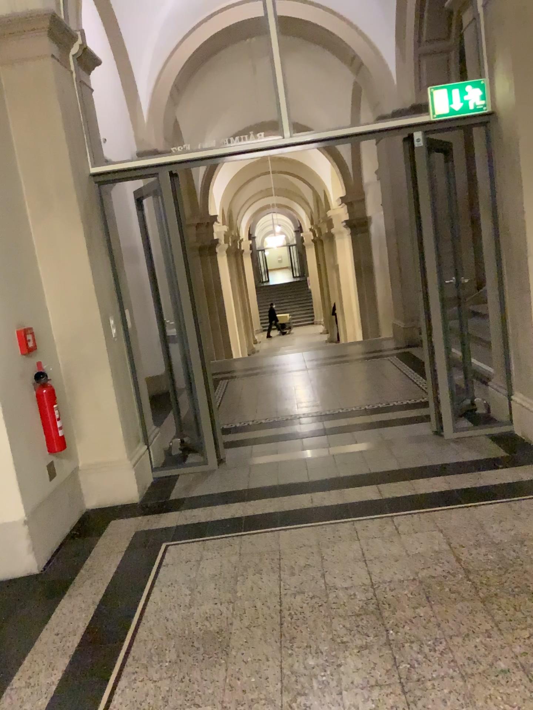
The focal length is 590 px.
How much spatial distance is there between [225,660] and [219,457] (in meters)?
2.31

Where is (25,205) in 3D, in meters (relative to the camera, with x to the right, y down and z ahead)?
(-1.43, -0.84, 3.50)

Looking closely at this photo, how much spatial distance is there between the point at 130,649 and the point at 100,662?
0.40 feet

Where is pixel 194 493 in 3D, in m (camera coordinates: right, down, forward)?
(-0.46, 0.96, 3.85)

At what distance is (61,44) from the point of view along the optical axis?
3.53 meters

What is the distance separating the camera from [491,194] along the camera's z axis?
4055 millimetres

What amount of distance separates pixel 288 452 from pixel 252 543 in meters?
1.39

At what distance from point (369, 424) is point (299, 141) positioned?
2.26 meters

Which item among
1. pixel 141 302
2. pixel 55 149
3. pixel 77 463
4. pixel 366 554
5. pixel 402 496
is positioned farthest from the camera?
pixel 141 302

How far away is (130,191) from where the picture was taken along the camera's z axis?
4.36 meters

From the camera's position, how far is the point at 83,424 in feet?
12.6

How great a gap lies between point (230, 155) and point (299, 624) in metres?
2.89

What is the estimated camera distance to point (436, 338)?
13.4ft

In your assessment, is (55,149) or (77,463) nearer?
(55,149)

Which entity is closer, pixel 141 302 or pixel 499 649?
pixel 499 649

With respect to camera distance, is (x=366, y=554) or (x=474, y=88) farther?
(x=474, y=88)

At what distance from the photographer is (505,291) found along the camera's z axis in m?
4.02

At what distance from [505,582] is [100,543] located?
2.09 m

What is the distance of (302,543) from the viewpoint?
2.98 m

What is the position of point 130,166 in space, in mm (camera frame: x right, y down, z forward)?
(-897, -1205, 3926)

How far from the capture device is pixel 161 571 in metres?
2.88

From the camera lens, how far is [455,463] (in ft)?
12.1

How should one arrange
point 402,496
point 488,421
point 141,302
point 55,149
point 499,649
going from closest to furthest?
point 499,649
point 402,496
point 55,149
point 488,421
point 141,302
